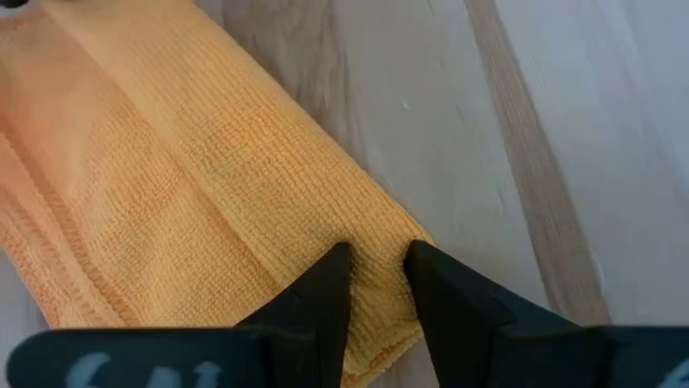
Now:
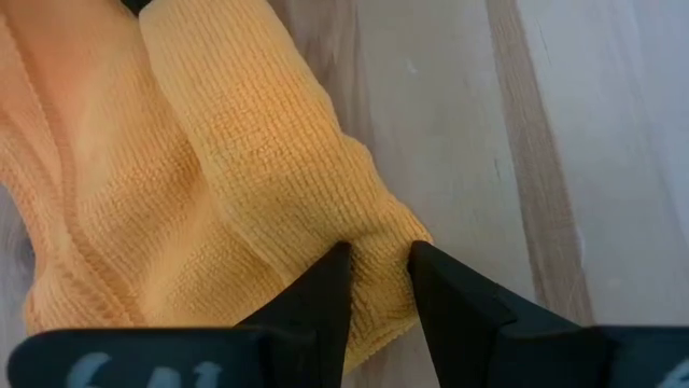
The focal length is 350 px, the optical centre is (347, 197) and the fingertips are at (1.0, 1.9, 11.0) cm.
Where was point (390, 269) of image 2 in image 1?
[394, 274]
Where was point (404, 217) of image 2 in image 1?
[401, 217]
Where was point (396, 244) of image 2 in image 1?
[396, 246]
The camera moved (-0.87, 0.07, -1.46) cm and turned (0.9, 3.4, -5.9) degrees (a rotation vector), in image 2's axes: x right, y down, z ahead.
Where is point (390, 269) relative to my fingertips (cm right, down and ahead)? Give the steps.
Same point in image 1: (394, 274)
Lens distortion: small
Without the rotation = (394, 274) rotated by (-0.9, -3.4, 5.9) degrees = (365, 283)
Parallax in x = 365 − 390 = -25 px
Pixels from centre = 365 − 347 = 18 px
Depth = (focal length × move right − pixels from centre × move ahead) ÷ parallax = (350 × (-0.87) − 18 × (-1.46)) ÷ (-25) = (-304.5 − (-26.28)) ÷ (-25) = -278.22 ÷ (-25) = 11.1 cm
Right of the camera = (x − centre x) × depth ÷ focal length = (390 − 347) × 11.1 ÷ 350 = 1.4 cm
Down from the camera = (y − centre y) × depth ÷ focal length = (269 − 197) × 11.1 ÷ 350 = 2.3 cm
Offset = (right, down, depth) − fingertips = (1.4, 2.3, 11.1) − (1.0, 1.9, 11.0) = (0.4, 0.4, 0.1) cm
Between the fingers? yes
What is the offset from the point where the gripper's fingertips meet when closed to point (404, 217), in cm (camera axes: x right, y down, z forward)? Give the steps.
Same point in image 1: (401, 217)
Lens distortion: small
Without the rotation = (401, 217) rotated by (-0.9, -3.4, 5.9) degrees = (377, 227)
Parallax in x = 377 − 404 = -27 px
Pixels from centre = 377 − 347 = 30 px
Depth = (focal length × move right − pixels from centre × move ahead) ÷ parallax = (350 × (-0.87) − 30 × (-1.46)) ÷ (-27) = (-304.5 − (-43.8)) ÷ (-27) = -260.7 ÷ (-27) = 9.7 cm
Right of the camera = (x − centre x) × depth ÷ focal length = (404 − 347) × 9.7 ÷ 350 = 1.6 cm
Down from the camera = (y − centre y) × depth ÷ focal length = (217 − 197) × 9.7 ÷ 350 = 0.6 cm
Offset = (right, down, depth) − fingertips = (1.6, 0.6, 9.7) − (1.0, 1.9, 11.0) = (0.6, -1.3, -1.3) cm
Between the fingers? maybe
